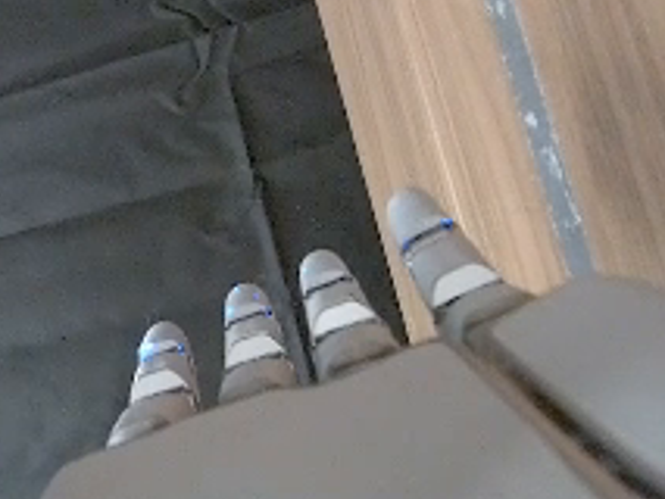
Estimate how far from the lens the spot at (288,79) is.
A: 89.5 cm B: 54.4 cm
B
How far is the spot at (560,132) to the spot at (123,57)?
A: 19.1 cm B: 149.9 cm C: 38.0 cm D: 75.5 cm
C
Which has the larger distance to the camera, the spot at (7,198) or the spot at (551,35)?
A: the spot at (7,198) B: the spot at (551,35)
A
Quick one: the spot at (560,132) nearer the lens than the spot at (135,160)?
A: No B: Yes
B
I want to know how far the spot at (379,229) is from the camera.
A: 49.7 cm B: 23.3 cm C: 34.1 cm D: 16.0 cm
A
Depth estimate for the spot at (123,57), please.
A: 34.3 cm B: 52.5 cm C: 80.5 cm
B
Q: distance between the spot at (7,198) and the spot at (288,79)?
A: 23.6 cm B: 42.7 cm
A
